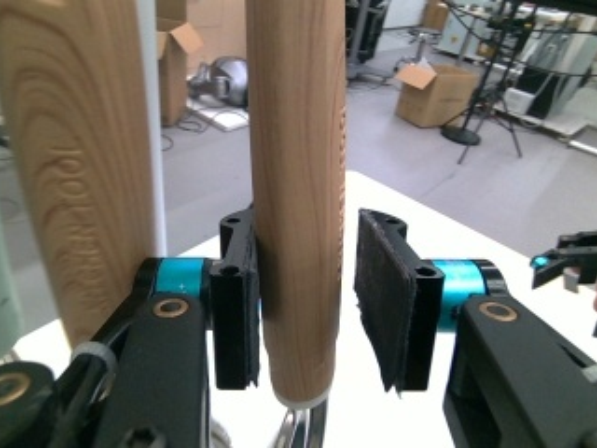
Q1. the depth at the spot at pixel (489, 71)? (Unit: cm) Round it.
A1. 309 centimeters

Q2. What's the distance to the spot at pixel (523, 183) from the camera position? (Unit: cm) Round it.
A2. 252 centimeters

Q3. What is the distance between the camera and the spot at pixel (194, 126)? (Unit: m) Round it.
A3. 2.42 meters

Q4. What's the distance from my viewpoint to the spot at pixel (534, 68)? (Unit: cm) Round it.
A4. 327 centimeters

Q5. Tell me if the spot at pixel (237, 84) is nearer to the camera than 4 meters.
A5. Yes

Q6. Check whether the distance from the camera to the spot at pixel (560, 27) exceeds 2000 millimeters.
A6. Yes

